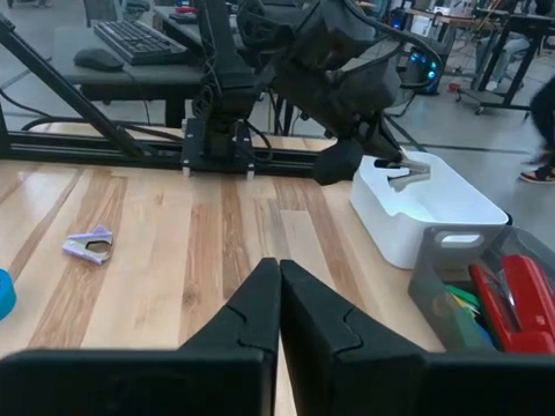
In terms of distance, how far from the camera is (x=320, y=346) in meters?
0.066

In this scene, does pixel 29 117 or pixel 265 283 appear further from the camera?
pixel 29 117

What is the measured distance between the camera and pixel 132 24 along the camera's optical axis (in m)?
1.098

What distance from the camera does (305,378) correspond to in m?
0.076

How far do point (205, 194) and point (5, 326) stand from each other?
31.4 cm

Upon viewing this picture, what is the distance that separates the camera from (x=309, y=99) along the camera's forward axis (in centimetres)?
45.5

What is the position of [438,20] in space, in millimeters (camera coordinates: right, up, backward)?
(1883, 2208, -4594)

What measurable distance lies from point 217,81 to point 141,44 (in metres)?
0.524

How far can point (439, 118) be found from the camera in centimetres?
390.8

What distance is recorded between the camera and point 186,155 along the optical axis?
24.35 inches

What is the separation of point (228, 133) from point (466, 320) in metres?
0.419

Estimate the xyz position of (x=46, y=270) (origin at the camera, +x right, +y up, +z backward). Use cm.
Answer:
(-25.4, -7.0, -39.3)

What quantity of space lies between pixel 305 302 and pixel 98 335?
329 mm

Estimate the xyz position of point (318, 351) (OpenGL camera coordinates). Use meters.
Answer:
(0.007, -0.026, -0.068)

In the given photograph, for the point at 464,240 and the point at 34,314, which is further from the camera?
the point at 464,240

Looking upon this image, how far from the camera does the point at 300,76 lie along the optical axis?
17.34 inches

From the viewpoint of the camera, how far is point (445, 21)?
14.893 ft

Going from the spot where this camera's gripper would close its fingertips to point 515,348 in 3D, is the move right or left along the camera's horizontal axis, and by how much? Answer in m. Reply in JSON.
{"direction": "right", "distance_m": 0.216}

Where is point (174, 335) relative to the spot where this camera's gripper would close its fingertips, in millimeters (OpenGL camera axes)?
(-100, -104, -245)

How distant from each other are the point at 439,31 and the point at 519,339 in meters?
5.074

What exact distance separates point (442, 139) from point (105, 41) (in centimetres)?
310.1

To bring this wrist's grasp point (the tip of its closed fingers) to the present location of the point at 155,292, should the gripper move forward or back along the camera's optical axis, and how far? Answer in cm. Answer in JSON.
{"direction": "forward", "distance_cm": 28.5}

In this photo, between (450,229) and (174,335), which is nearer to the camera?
(174,335)

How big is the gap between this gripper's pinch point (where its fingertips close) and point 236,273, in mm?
339

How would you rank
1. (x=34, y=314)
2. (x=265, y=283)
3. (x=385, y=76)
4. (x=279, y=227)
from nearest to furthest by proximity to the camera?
(x=265, y=283) < (x=34, y=314) < (x=385, y=76) < (x=279, y=227)

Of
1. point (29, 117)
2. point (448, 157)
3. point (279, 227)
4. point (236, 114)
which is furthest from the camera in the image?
point (448, 157)

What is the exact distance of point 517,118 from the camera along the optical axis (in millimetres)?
4265
